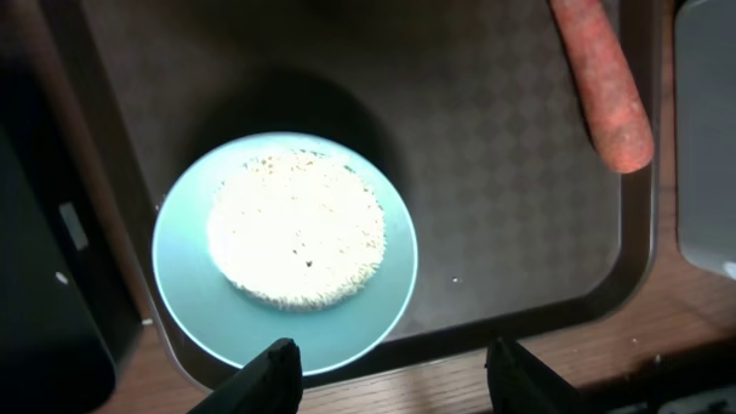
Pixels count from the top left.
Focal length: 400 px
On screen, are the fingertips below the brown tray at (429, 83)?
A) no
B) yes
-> B
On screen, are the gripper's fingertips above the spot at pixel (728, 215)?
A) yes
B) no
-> B
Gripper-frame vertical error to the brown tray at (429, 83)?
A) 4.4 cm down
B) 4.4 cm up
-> B
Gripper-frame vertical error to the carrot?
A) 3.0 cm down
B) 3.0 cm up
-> B
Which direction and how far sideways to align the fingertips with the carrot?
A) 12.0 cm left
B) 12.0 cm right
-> B
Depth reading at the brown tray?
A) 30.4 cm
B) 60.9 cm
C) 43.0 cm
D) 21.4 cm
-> D
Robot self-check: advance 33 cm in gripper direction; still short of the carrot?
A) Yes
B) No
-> B
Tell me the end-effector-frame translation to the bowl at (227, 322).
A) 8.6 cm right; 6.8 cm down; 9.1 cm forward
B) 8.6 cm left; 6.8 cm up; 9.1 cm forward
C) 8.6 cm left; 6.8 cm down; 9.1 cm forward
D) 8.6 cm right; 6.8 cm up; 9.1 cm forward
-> C
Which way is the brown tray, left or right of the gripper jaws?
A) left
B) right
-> B
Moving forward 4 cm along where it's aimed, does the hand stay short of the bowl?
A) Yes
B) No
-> A
